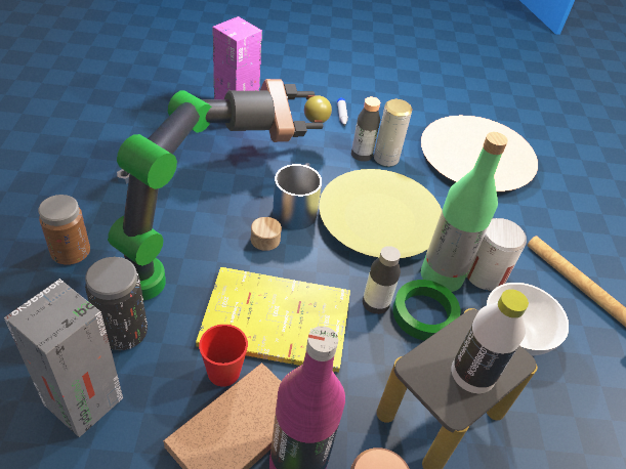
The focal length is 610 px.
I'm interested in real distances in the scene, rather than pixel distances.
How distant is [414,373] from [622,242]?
2.073 feet

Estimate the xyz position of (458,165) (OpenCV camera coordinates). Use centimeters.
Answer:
(30.3, -14.4, 127.8)

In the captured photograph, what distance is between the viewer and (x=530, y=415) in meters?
0.903

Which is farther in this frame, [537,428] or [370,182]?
[370,182]

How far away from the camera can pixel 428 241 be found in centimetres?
109.9

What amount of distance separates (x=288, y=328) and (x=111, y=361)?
0.907ft

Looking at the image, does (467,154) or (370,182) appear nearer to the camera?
(370,182)

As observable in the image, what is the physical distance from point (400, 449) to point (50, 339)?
47.9 centimetres

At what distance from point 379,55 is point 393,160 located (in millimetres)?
432

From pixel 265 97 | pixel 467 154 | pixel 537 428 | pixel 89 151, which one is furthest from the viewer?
pixel 467 154

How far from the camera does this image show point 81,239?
3.215 feet

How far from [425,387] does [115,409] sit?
42.3cm

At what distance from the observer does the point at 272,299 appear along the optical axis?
3.227ft

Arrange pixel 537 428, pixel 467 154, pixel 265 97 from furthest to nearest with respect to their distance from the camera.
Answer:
pixel 467 154
pixel 265 97
pixel 537 428

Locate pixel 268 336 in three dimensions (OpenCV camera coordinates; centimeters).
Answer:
(-6.7, 15.5, 93.6)

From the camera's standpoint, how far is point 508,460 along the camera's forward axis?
33.54 inches

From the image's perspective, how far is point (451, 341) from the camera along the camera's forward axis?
2.682ft

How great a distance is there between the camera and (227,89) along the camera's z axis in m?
1.248

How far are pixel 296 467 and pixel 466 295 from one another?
1.494 feet

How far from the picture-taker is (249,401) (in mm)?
847

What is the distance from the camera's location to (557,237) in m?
1.167

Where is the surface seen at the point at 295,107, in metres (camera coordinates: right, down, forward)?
(-0.039, -0.284, 1.367)
